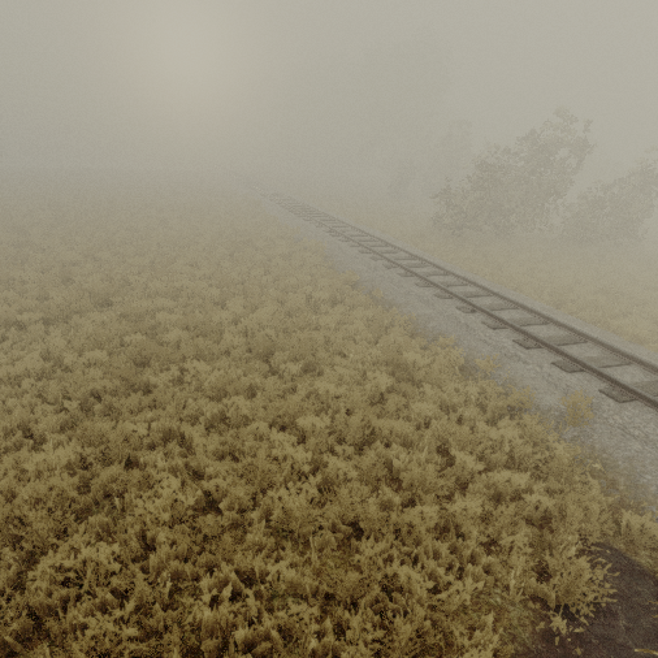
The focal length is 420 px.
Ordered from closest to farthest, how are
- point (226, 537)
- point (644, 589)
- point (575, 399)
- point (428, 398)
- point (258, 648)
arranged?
point (258, 648) → point (226, 537) → point (644, 589) → point (575, 399) → point (428, 398)

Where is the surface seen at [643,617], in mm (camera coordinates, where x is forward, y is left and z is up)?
(5443, -3871, -3572)

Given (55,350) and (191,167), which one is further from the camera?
(191,167)

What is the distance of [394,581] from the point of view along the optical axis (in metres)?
5.41

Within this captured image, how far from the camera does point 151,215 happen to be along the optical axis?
26.0m

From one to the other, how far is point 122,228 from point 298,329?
16.7m

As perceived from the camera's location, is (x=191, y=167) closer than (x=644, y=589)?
No

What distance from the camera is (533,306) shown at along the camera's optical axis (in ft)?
47.5

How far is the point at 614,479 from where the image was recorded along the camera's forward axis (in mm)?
7220

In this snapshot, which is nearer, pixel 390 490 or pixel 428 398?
pixel 390 490

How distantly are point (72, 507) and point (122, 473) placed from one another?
79 cm

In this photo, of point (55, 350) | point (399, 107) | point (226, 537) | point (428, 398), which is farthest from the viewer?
point (399, 107)

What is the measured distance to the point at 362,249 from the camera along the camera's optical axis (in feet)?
65.5

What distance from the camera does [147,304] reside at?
41.3 ft

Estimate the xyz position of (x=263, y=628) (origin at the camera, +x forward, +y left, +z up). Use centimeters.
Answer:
(452, 73, -327)

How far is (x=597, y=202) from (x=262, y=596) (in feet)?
84.9

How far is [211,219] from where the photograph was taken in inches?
1035

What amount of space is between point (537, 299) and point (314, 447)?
11.7m

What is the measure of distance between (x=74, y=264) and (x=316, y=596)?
16057 millimetres

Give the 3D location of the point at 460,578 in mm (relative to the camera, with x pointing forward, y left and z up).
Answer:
(5625, -1718, -3282)
